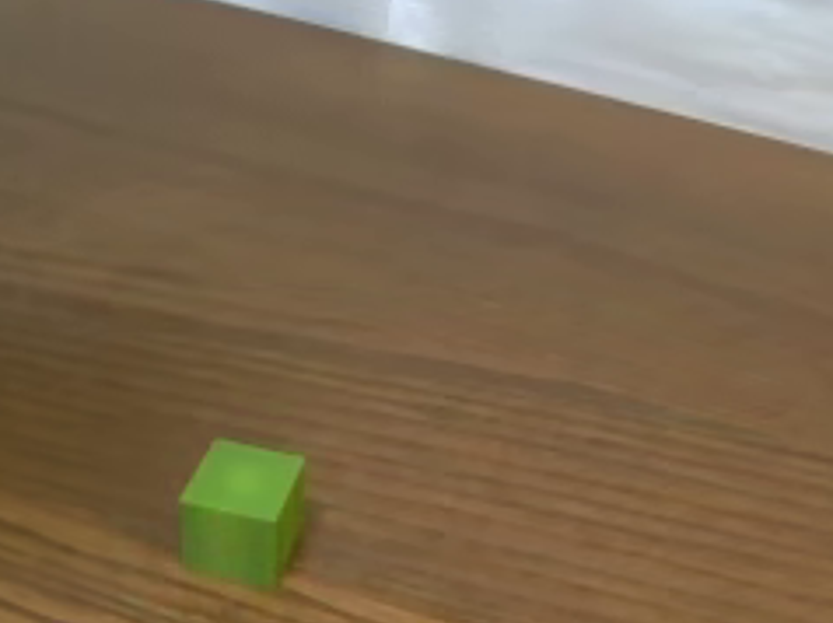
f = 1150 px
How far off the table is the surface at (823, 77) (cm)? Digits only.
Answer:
3.7
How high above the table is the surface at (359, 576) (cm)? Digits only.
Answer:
0.0
